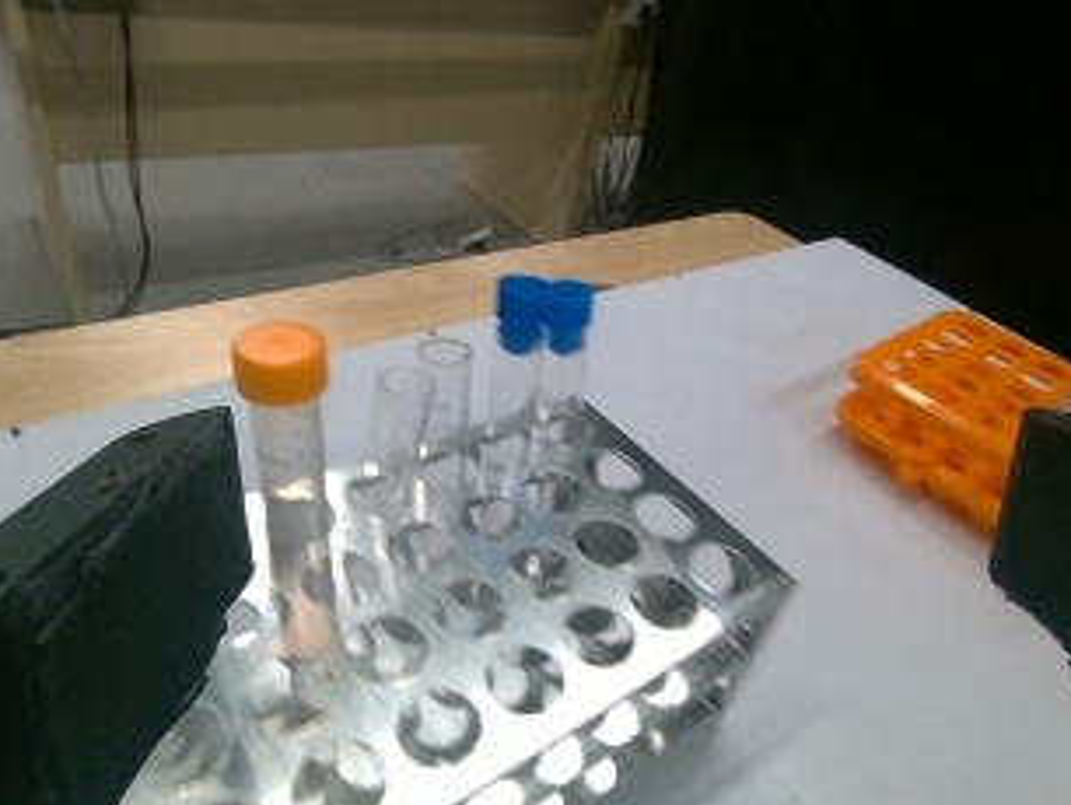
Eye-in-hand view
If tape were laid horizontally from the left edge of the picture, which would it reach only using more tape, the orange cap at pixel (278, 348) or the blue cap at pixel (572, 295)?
the blue cap
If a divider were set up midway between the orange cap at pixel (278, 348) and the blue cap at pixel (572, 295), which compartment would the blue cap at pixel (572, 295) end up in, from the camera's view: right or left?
right
